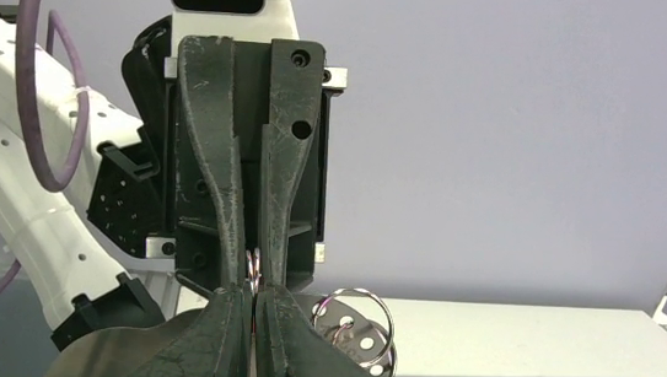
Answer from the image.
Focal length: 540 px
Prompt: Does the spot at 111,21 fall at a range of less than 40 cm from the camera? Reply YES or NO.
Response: NO

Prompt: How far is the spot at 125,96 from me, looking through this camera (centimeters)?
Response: I'd say 64 cm.

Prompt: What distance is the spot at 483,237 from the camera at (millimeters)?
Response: Maybe 800 mm.

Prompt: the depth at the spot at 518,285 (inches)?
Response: 33 in, roughly.

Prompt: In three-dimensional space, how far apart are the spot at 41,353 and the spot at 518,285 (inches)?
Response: They're about 27 in apart.

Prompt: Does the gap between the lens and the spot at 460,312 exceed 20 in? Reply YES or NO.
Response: YES

